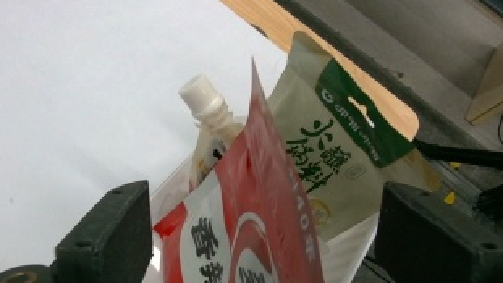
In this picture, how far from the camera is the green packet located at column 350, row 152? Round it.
It's about 25 cm away.
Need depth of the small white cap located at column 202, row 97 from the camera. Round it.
I'd say 18 cm.
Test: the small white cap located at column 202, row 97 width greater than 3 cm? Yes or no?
No
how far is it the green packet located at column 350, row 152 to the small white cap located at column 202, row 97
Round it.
approx 13 cm
